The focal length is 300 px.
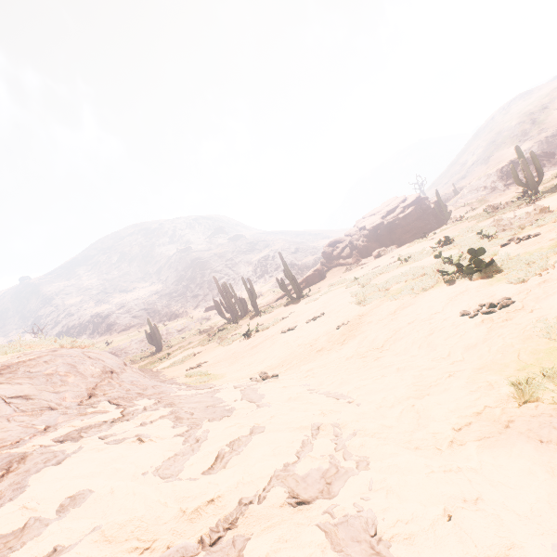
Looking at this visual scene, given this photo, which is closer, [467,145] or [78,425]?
[78,425]

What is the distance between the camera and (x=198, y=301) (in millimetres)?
63632

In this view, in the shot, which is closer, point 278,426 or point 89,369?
point 278,426

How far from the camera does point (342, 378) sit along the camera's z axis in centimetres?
390

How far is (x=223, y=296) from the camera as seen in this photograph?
112 ft

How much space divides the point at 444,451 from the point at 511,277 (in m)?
4.85

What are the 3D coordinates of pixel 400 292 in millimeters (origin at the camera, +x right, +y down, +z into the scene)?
(3440, 418, 8288)

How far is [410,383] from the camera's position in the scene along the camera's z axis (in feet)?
10.2

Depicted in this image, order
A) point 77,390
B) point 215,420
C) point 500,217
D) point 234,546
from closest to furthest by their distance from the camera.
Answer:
point 234,546 < point 215,420 < point 77,390 < point 500,217

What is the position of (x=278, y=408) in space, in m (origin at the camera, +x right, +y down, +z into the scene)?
(0.00, 1.33, 3.02)

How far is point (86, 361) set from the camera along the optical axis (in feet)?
14.0

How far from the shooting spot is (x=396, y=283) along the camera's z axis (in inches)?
393

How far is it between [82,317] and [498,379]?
266 feet

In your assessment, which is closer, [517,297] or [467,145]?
[517,297]

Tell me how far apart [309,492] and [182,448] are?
3.37 feet

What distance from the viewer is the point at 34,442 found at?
234cm

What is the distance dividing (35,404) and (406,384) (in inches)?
153

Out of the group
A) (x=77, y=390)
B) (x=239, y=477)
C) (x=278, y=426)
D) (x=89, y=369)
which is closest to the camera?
(x=239, y=477)

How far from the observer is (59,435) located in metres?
2.48

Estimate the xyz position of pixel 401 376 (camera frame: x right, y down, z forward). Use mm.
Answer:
(1444, 1153, 3431)

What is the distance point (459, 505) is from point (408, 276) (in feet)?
30.2

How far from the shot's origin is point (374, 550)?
3.77 ft

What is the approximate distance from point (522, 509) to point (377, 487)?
616 mm
